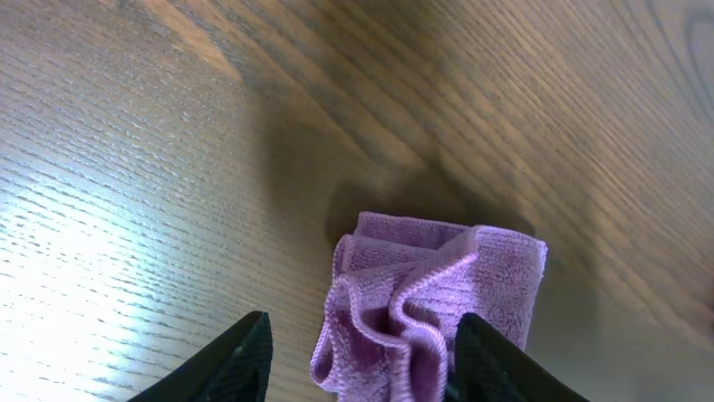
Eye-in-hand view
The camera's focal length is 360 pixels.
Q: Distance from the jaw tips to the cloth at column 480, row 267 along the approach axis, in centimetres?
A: ~9.3 centimetres
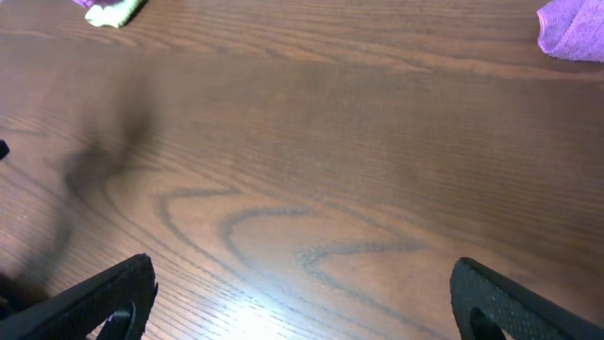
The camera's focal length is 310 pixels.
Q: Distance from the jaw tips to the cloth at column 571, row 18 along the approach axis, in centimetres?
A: ~23.0 centimetres
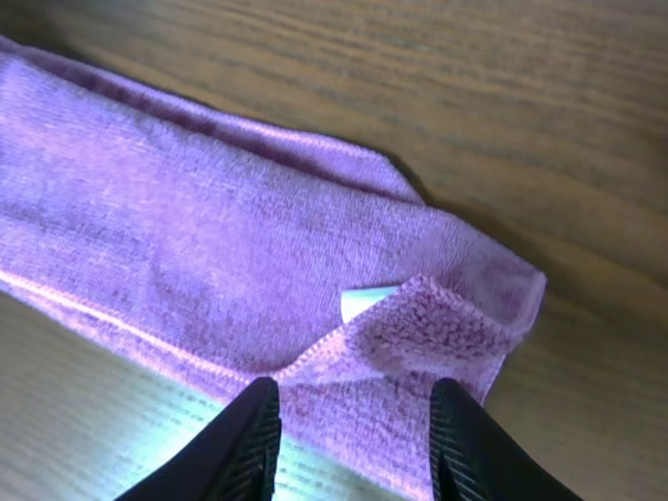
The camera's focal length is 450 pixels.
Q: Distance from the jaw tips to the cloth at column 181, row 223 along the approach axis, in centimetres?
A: ~10.1 centimetres
